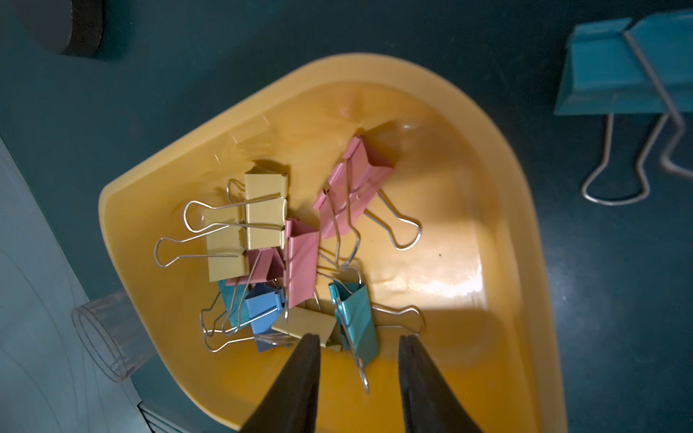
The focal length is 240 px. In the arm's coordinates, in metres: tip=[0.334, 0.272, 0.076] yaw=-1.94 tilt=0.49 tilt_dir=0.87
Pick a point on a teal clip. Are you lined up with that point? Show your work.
Teal clip: at (356, 310)
Going straight down, the gripper lands at: (400, 272)
Gap right in the picture ≈ -0.021 m
Gap up in the picture ≈ -0.022 m
Picture right, in the arm's axes = (cos(yaw), sin(yaw)) = (cos(-1.94), sin(-1.94)) = (-0.361, -0.933)
Picture up, in the arm's axes = (-sin(yaw), cos(yaw)) = (0.933, -0.361)
Move = gap right * picture right + gap up * picture up = -0.021 * (-0.361, -0.933) + (-0.022) * (0.933, -0.361) = (-0.013, 0.028) m
Target = tip + move = (0.334, 0.272) + (-0.013, 0.028) = (0.321, 0.300) m
Distance to move = sqrt((-0.013)^2 + 0.028^2) = 0.031 m
Lined up (within 0.02 m)? 0.031 >= 0.02, so no
